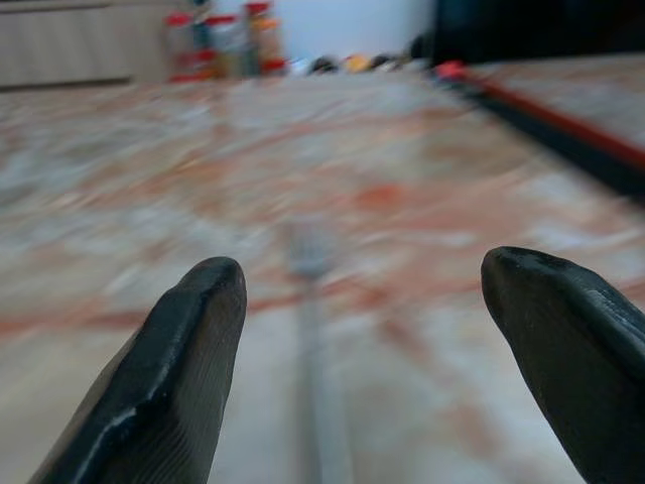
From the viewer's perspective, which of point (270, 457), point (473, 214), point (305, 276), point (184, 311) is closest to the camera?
point (184, 311)

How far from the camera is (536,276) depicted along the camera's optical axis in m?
0.079

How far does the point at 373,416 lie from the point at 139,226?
0.228 m

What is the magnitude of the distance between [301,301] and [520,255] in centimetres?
14.3

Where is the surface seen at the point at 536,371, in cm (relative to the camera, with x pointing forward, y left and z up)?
(8.1, -4.2, -2.6)

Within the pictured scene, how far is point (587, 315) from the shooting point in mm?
66

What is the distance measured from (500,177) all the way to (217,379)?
0.338 metres

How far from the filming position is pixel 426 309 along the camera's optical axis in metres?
0.210

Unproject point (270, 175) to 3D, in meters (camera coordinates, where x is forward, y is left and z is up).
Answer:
(0.384, 0.049, 0.059)

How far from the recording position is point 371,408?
16.1 cm

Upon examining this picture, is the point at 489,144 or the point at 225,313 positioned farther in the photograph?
the point at 489,144

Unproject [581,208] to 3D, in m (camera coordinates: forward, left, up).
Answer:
(0.300, -0.189, 0.023)

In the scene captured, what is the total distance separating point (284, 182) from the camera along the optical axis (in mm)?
367

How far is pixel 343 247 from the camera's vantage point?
26.5 centimetres

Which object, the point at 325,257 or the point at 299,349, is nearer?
the point at 299,349

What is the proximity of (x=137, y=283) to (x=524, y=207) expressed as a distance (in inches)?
10.70

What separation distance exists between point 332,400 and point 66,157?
439 mm

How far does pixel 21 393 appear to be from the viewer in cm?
17.7

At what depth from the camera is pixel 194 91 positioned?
0.756 metres

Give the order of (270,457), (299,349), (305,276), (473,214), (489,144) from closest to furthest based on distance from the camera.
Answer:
(270,457)
(299,349)
(305,276)
(473,214)
(489,144)

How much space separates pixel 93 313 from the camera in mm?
221

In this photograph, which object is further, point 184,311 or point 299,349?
point 299,349

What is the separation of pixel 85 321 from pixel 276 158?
0.254 m
